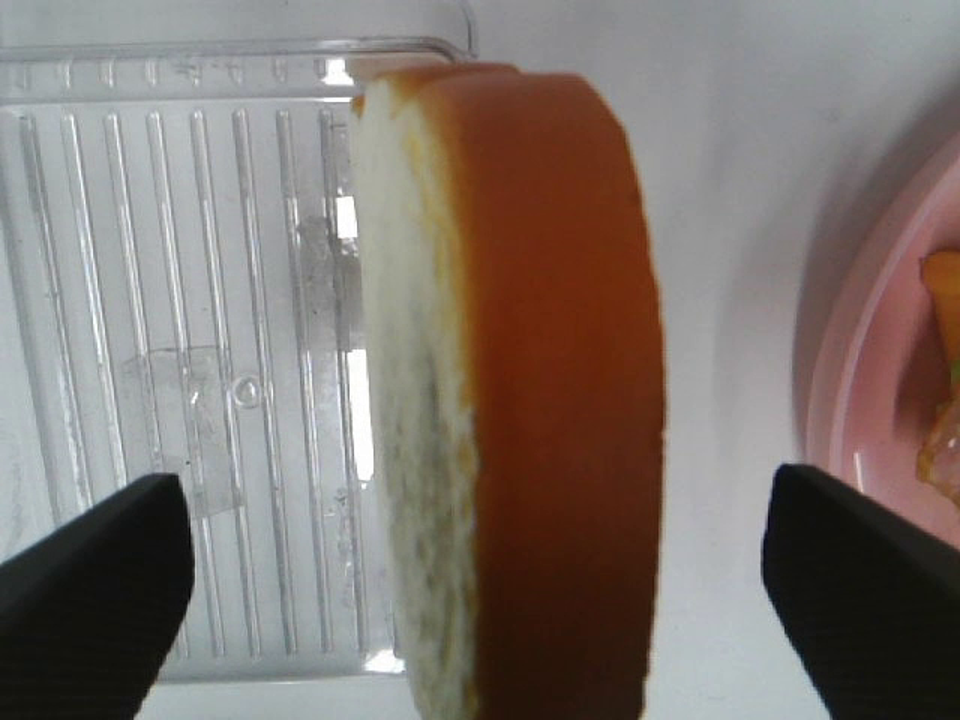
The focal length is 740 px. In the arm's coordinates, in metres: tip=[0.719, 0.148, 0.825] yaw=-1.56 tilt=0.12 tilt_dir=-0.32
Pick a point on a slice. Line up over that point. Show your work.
Slice: at (518, 377)
Spot straight below the gripper: (476, 521)
Offset right in the image ~ 0.001 m
Offset up in the image ~ 0.038 m
Image right, in the arm's axes = (cos(yaw), sin(yaw)) = (cos(-1.56), sin(-1.56)) = (0.011, -1.000)
Image up, in the arm's axes = (-sin(yaw), cos(yaw)) = (1.000, 0.011)
Move = offset right * image right + offset up * image up = 0.001 * (0.011, -1.000) + 0.038 * (1.000, 0.011) = (0.038, -0.001) m
New position = tip + move = (0.719, 0.148) + (0.038, -0.001) = (0.757, 0.147) m
Length of the move = sqrt(0.038**2 + (-0.001)**2) = 0.038 m
Lined up before moving (within 0.02 m)? 0.038 >= 0.02, so no
